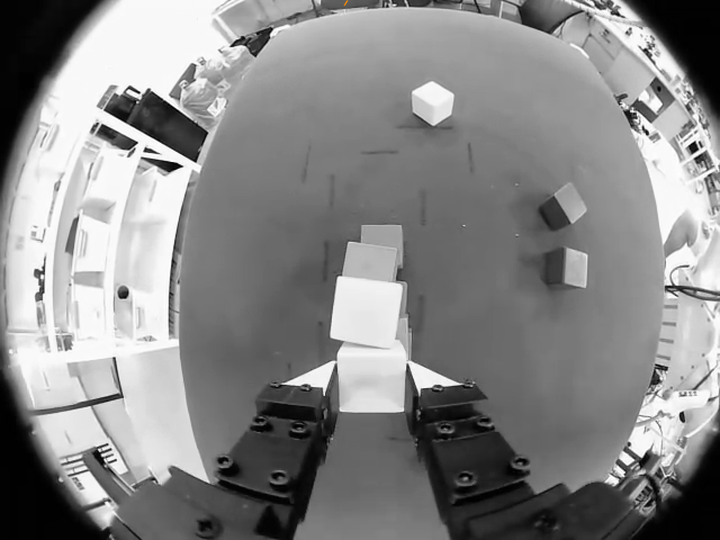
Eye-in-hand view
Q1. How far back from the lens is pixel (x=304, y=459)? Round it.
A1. 0.05 m.

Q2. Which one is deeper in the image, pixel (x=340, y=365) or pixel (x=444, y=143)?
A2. Pixel (x=444, y=143).

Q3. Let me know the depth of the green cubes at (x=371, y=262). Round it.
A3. 0.14 m.

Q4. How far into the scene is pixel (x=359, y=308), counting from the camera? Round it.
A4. 0.11 m.

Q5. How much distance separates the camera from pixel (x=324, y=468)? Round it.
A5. 0.19 m.

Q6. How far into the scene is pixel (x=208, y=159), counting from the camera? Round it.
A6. 0.25 m.

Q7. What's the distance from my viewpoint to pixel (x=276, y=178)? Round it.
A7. 0.22 m.

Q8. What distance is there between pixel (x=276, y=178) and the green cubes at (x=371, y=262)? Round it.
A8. 0.16 m.

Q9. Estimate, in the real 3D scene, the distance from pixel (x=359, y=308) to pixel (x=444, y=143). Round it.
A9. 0.18 m.

